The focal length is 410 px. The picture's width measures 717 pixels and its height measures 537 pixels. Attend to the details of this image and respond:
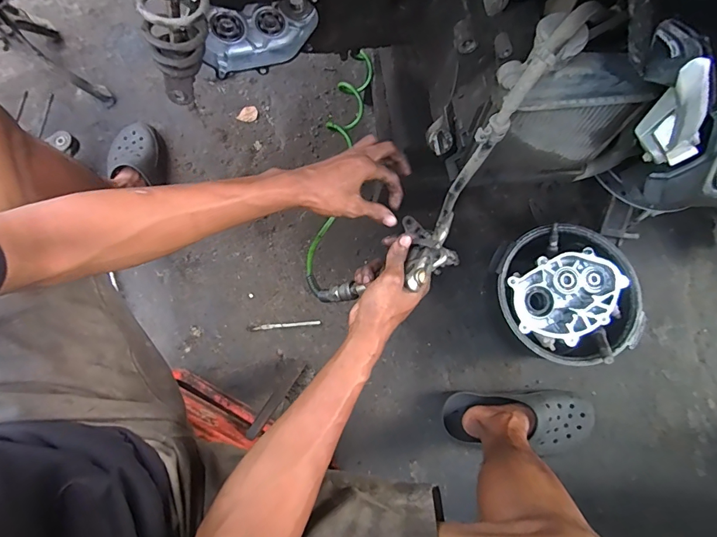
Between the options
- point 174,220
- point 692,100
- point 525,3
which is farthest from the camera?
point 525,3

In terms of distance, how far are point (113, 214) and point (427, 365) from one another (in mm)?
622

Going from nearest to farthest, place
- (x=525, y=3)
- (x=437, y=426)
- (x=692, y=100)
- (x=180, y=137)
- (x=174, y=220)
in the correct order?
(x=692, y=100)
(x=174, y=220)
(x=525, y=3)
(x=437, y=426)
(x=180, y=137)

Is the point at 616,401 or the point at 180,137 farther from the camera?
the point at 180,137

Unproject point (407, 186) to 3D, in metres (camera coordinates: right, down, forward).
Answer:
(0.089, -0.152, 0.755)

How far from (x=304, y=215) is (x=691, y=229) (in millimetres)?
837

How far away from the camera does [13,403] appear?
0.397 meters

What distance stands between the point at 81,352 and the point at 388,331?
33.7cm

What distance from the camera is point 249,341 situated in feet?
2.707

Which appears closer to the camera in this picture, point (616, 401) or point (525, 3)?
point (525, 3)

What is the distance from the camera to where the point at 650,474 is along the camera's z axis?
762 millimetres

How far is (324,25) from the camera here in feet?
1.866

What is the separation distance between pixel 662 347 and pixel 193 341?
945 millimetres

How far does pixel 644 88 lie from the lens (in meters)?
0.400

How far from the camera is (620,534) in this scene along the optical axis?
0.725 m

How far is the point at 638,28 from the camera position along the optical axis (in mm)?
270

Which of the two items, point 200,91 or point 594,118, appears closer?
point 594,118

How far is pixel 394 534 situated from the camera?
358 millimetres

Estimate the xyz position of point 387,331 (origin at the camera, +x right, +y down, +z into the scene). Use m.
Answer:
(0.030, 0.066, 0.432)

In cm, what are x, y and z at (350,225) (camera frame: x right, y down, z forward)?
(-1.7, -9.1, 86.2)

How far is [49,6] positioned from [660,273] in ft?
5.181

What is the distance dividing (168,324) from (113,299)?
1.050ft

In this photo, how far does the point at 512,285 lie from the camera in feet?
2.287
